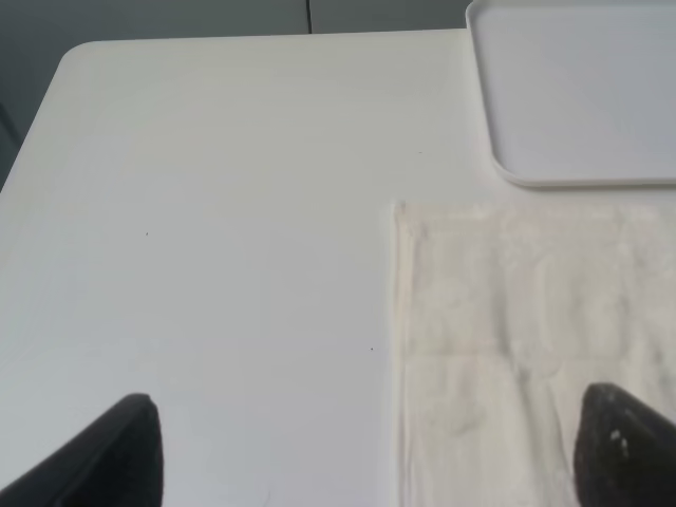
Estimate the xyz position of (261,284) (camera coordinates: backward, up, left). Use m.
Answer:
(-0.460, -0.025, 0.056)

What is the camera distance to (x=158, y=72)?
62.1cm

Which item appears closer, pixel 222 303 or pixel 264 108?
pixel 222 303

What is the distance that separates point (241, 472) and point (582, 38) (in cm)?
52.0

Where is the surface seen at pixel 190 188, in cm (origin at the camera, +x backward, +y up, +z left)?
(-52.2, 5.0, 12.0)

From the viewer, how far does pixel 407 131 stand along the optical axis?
1.843ft

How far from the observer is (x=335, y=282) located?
46.0 cm

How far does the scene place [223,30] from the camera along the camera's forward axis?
0.691 metres

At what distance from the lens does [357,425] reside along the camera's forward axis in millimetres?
392

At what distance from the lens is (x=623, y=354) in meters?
0.418

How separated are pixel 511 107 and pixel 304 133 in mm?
187

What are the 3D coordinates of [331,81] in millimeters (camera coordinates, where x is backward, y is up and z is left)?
(-608, 159, 7)

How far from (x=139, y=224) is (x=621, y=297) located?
0.357m

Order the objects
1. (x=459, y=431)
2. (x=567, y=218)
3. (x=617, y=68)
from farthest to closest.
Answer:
(x=617, y=68)
(x=567, y=218)
(x=459, y=431)

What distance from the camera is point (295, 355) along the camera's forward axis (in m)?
0.424

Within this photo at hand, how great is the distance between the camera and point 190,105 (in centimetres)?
58.9

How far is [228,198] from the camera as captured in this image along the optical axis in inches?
20.26

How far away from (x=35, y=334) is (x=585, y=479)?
1.360 ft

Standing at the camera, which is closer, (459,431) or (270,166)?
(459,431)

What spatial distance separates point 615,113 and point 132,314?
1.430 feet

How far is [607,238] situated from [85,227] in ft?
1.298

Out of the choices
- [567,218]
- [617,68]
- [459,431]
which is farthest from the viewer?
[617,68]
